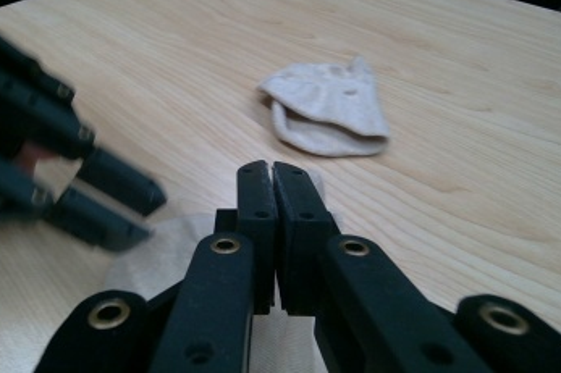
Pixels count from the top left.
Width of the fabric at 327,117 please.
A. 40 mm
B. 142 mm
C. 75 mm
C
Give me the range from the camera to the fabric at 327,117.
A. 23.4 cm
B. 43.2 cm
A
